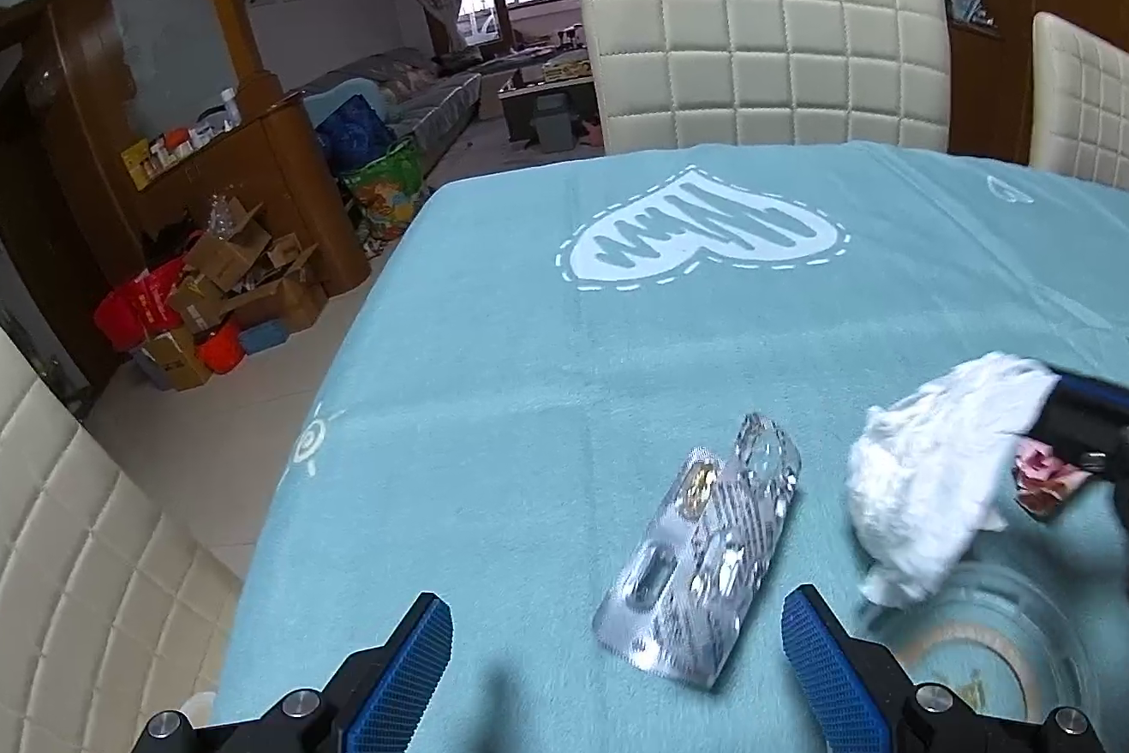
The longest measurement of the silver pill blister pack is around 7.7cm.
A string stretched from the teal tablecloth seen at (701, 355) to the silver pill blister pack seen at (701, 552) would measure 10.9cm.
